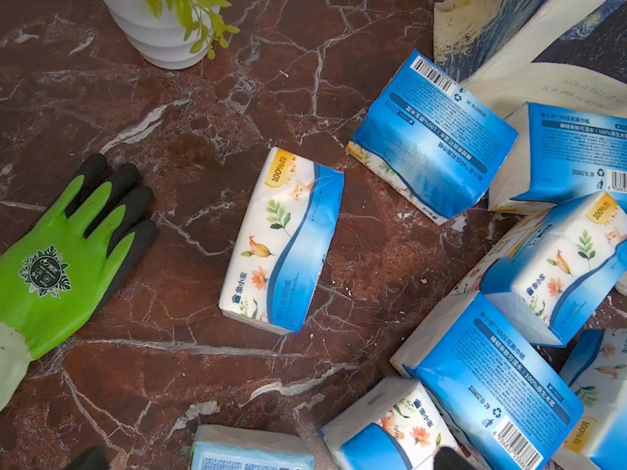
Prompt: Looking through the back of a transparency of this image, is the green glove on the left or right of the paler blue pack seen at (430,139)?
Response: right

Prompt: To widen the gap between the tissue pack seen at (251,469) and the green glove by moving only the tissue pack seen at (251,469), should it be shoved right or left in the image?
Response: right

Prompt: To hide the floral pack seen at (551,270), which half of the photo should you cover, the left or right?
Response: right

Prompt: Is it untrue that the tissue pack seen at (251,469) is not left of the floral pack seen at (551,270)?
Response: yes

